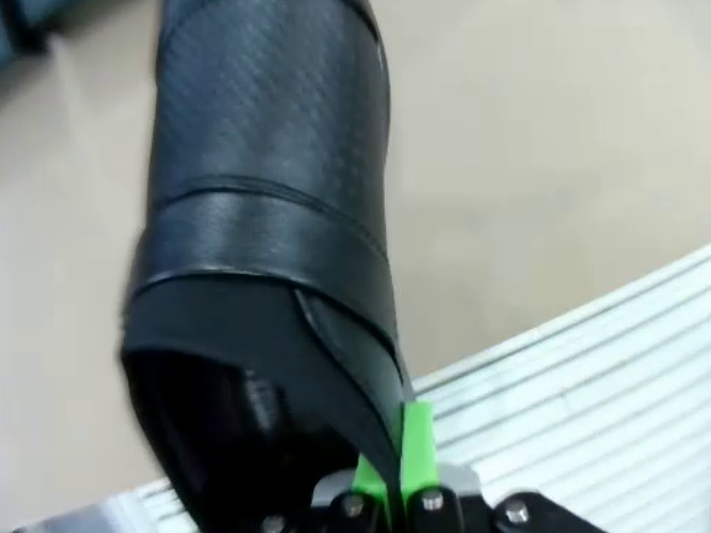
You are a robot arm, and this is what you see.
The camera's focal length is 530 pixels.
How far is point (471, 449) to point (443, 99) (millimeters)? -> approx. 344 millimetres
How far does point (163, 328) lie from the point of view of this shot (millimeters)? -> approx. 100 millimetres
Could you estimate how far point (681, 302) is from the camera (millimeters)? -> approx. 483 millimetres
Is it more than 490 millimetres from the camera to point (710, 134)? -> no
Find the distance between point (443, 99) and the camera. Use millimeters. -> approx. 352 millimetres
